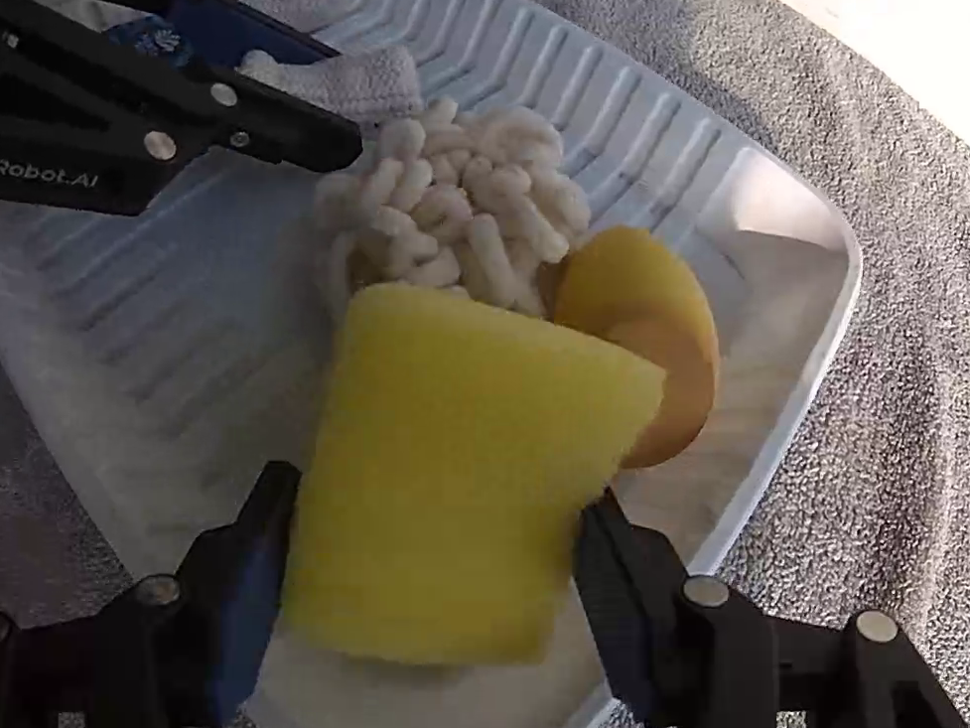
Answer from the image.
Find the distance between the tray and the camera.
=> I'd estimate 15.1 cm.
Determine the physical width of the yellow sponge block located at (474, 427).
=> 4.6 cm
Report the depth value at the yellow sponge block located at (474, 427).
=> It's roughly 9.6 cm from the lens.
